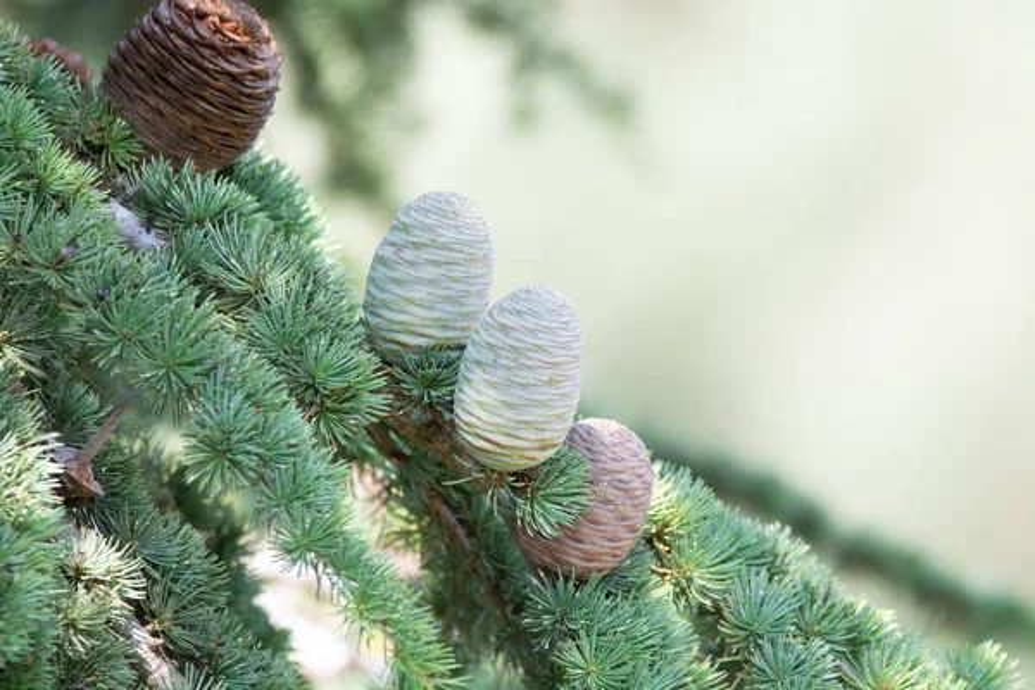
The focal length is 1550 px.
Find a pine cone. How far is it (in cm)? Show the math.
Position in the image: (520, 380)
Opposite edges: (497, 468), (544, 288)
Span in the image = √((544 - 497)² + (468 - 288)²) = 186 px
True span ≈ 7.2 cm
Depth = focal length · true span / span in the image = 1550 · 7.2 / 186 = 60.0 cm
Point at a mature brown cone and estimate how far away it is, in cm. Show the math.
Position in the image: (606, 504)
Opposite edges: (570, 571), (630, 432)
Span in the image = √((630 - 570)² + (571 - 432)²) = 151 px
True span ≈ 6.1 cm
Depth = focal length · true span / span in the image = 1550 · 6.1 / 151 = 62.6 cm
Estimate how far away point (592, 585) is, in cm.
62.3
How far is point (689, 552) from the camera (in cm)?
65.0
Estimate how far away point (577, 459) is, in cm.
62.1
